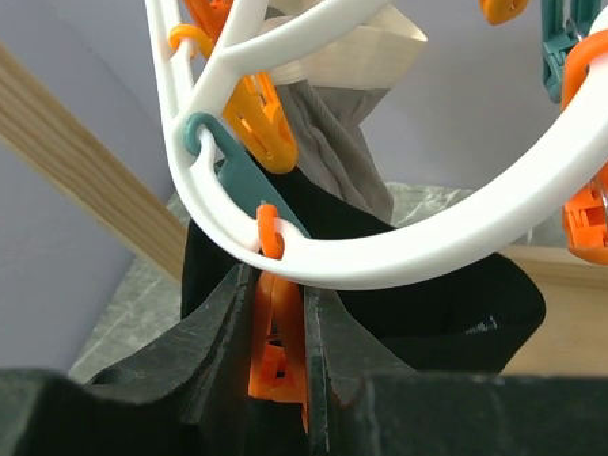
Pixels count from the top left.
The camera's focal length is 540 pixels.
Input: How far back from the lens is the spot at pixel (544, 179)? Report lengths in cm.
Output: approximately 9.6 cm
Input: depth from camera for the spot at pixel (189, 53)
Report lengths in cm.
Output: approximately 17.0 cm
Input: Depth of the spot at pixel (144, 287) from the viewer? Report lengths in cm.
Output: approximately 77.4 cm
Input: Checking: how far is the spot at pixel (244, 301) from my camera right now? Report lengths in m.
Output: approximately 0.117 m
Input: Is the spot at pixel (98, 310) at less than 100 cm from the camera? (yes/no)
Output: yes
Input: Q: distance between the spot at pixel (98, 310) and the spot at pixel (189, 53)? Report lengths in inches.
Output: approximately 27.3 in
